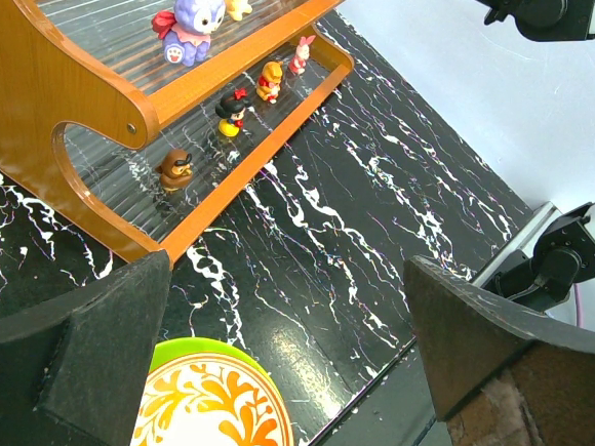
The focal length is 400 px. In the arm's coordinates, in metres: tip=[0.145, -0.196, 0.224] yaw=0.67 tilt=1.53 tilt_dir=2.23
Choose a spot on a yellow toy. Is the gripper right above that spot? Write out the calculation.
Yellow toy: at (236, 11)
Where the gripper would land: (189, 383)
Offset right in the image ≈ -0.032 m, ignoring height (the point only appears right of the landing spot because of the viewpoint)
Offset up in the image ≈ 0.278 m
Image right, in the arm's axes = (cos(yaw), sin(yaw)) = (cos(0.67), sin(0.67)) = (0.784, 0.621)
Image up, in the arm's axes = (-sin(yaw), cos(yaw)) = (-0.621, 0.784)
Move = offset right × image right + offset up × image up = -0.032 × (0.784, 0.621) + 0.278 × (-0.621, 0.784) = (-0.198, 0.198) m
Goal = tip + move = (0.145, -0.196) + (-0.198, 0.198) = (-0.053, 0.002) m
Distance to move = √((-0.198)² + 0.198²) = 0.280 m
Lined up (within 0.02 m)? 0.280 ≥ 0.02, so no
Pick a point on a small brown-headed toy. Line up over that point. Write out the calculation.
Small brown-headed toy: at (268, 88)
Where the gripper would land: (189, 383)
Offset right in the image ≈ 0.039 m
Offset up in the image ≈ 0.365 m
Image right, in the arm's axes = (cos(yaw), sin(yaw)) = (cos(0.67), sin(0.67)) = (0.784, 0.621)
Image up, in the arm's axes = (-sin(yaw), cos(yaw)) = (-0.621, 0.784)
Move = offset right × image right + offset up × image up = 0.039 × (0.784, 0.621) + 0.365 × (-0.621, 0.784) = (-0.196, 0.310) m
Goal = tip + move = (0.145, -0.196) + (-0.196, 0.310) = (-0.051, 0.114) m
Distance to move = √((-0.196)² + 0.310²) = 0.367 m
Lined up before the move (within 0.02 m)? 0.367 ≥ 0.02, so no
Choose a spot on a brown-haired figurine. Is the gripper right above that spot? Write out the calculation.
Brown-haired figurine: at (174, 170)
Where the gripper would land: (189, 383)
Offset right in the image ≈ -0.046 m
Offset up in the image ≈ 0.173 m
Image right, in the arm's axes = (cos(yaw), sin(yaw)) = (cos(0.67), sin(0.67)) = (0.784, 0.621)
Image up, in the arm's axes = (-sin(yaw), cos(yaw)) = (-0.621, 0.784)
Move = offset right × image right + offset up × image up = -0.046 × (0.784, 0.621) + 0.173 × (-0.621, 0.784) = (-0.143, 0.107) m
Goal = tip + move = (0.145, -0.196) + (-0.143, 0.107) = (0.002, -0.089) m
Distance to move = √((-0.143)² + 0.107²) = 0.179 m
Lined up (within 0.02 m)? 0.179 ≥ 0.02, so no
